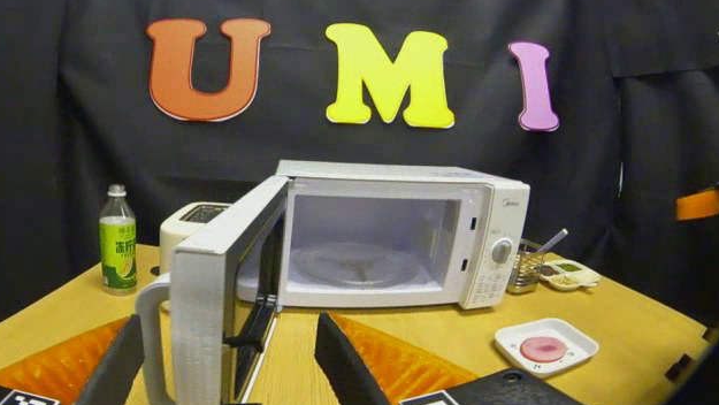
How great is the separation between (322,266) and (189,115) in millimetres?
502

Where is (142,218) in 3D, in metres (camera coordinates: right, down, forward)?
(-0.515, 0.055, 0.773)

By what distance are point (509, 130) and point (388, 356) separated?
0.96 m

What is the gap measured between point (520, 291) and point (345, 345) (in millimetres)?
651

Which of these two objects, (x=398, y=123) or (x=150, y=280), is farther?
(x=398, y=123)

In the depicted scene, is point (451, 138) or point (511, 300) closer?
point (511, 300)

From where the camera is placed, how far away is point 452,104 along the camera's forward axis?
925 mm

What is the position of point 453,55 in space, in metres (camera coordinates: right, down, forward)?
(0.283, -0.430, 0.915)

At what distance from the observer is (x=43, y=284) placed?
64.3 centimetres

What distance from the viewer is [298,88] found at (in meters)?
0.83

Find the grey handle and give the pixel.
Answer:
(153, 349)

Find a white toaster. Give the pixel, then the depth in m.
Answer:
(190,220), 0.492 m

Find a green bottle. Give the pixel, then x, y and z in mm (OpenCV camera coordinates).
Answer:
(117, 239), at (-352, 75, 461)

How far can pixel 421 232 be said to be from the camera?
27.90 inches

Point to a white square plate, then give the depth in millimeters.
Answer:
(510,339), 494 millimeters

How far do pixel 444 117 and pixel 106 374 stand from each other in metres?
0.95

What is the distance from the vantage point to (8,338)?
26.7cm

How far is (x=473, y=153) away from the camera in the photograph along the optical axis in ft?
3.08

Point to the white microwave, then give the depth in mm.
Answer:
(395, 234), 762 mm

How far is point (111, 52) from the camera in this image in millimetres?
657

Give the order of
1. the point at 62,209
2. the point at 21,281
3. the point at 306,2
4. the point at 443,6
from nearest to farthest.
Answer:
the point at 21,281 < the point at 62,209 < the point at 306,2 < the point at 443,6

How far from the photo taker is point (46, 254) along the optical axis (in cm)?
65.1
